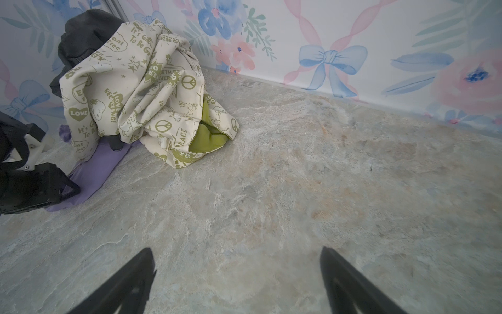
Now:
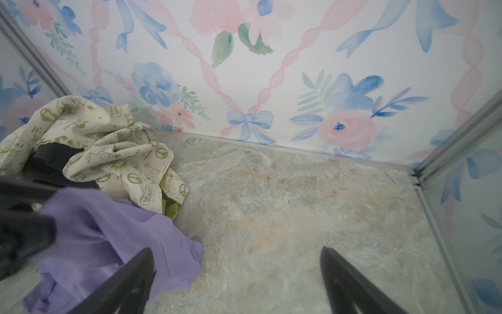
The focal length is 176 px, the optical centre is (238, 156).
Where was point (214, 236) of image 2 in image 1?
[271, 190]
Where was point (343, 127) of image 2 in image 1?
[484, 77]
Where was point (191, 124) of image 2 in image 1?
[251, 64]
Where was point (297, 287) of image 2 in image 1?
[375, 271]
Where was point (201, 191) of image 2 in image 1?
[258, 139]
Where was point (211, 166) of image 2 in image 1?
[272, 114]
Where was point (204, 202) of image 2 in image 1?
[261, 152]
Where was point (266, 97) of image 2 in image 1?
[366, 21]
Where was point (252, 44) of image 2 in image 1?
out of view
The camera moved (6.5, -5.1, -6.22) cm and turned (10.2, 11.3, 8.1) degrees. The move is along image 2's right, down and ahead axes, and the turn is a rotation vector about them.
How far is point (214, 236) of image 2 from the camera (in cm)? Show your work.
Match in image 1: (271, 190)
Lens distortion: small, but non-square pixels can throw off triangulation
Estimated depth ≈ 39.9 cm
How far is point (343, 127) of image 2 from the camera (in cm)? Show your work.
Match in image 1: (484, 77)
Lens distortion: small
Corrected for the turn = (484, 77) rotated by (-10.2, -11.3, -8.1) degrees = (385, 100)
Disparity in x = 385 - 343 = 42 px
Pixels from centre = 385 - 238 = 147 px
Depth = (focal length * move right - pixels from centre * move ahead) / disparity = (176 * 6.5 - 147 * (-6.22)) / 42 = (1144 - (-914.34)) / 42 = 2058.34 / 42 = 49.0 cm
